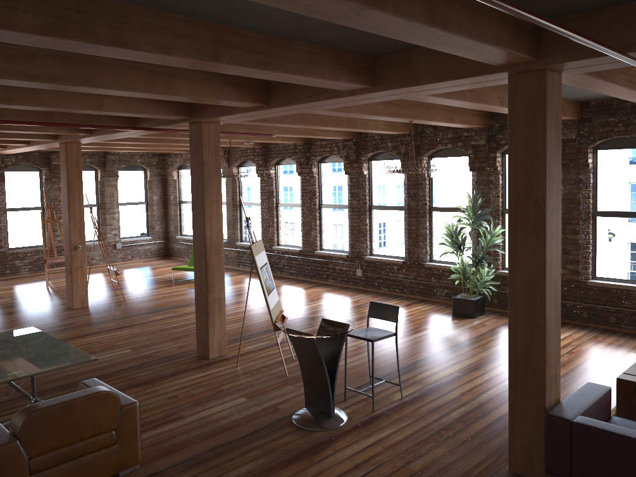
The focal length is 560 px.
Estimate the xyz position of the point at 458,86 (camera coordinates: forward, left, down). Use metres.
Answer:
(4.71, -1.19, -1.29)

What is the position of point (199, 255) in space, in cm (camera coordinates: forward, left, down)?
(734, 155, 23)

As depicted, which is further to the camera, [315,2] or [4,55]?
[4,55]

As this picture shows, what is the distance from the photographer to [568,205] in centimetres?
863

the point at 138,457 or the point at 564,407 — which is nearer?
the point at 564,407

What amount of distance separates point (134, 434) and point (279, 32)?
3.34 metres

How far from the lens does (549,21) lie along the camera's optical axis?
2.55 m

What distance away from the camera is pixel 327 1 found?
2467mm

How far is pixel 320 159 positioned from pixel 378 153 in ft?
5.39

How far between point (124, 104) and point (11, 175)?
9583 millimetres

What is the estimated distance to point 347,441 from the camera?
5047 millimetres

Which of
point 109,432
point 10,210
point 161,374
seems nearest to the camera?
point 109,432

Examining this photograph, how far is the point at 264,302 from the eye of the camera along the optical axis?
10695 millimetres

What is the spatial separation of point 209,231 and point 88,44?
4.23 m

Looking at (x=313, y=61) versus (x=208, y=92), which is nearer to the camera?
(x=313, y=61)

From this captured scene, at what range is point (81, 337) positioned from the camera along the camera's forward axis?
8.58 m

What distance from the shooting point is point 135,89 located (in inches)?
192

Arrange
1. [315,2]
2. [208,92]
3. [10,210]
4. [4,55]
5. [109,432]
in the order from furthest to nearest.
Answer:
[10,210] > [208,92] > [109,432] > [4,55] > [315,2]

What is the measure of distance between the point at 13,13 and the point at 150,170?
560 inches

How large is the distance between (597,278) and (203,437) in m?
6.42

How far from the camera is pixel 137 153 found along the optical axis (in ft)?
53.3

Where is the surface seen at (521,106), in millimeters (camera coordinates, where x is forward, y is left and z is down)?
(4123, -1514, -980)

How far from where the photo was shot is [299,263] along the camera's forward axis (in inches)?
514
